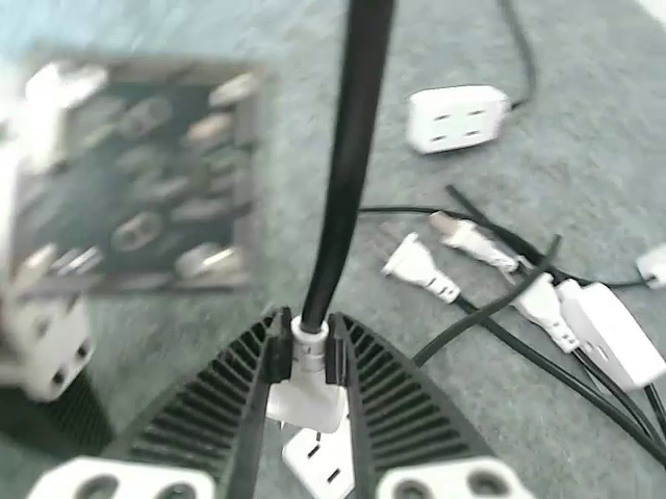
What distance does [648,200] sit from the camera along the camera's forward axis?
0.282m

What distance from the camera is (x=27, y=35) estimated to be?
10.56 inches

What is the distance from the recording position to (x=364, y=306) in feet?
0.753

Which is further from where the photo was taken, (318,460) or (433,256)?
(433,256)

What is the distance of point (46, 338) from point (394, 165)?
193 mm

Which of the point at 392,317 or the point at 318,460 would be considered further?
the point at 392,317

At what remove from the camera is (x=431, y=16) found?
318 millimetres

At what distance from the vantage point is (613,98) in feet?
1.021

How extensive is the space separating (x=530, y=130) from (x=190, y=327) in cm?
22.5

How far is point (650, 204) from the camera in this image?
0.281m

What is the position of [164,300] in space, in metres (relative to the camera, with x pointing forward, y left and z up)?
(0.214, 0.074, -0.026)

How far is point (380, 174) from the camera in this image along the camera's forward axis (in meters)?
0.260

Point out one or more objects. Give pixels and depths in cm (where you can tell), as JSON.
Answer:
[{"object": "thick black cord", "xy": [349, 156]}, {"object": "white outlet", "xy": [458, 116], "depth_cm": 24.4}, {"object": "longer outlet block", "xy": [614, 333], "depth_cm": 21.9}]

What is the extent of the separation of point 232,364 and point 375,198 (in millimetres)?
162

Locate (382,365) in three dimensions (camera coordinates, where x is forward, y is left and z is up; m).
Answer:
(0.111, -0.013, -0.028)

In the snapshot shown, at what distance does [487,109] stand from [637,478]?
19.4cm

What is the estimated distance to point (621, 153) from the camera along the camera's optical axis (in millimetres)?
294

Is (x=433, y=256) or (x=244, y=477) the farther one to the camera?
(x=433, y=256)
